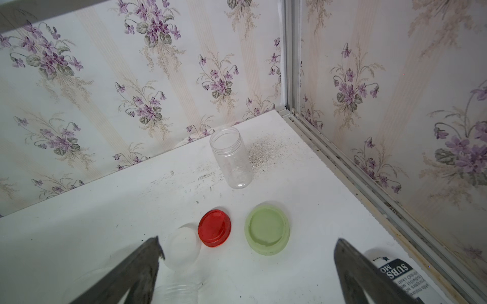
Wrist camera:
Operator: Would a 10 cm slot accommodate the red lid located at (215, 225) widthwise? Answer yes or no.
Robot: yes
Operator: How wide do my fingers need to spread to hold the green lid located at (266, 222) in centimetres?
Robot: 7.9
